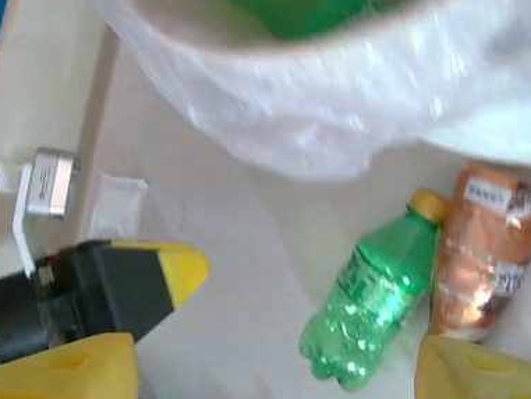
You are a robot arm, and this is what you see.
Q1. Where would you grab the green bottle at [378, 288], its left or right side, to pull it out toward the nearest side edge of the image?
A1. Right

Q2. If this photo were flipped top to bottom, which half would the green bottle at [378, 288] appear in, right or left?
A2. Right

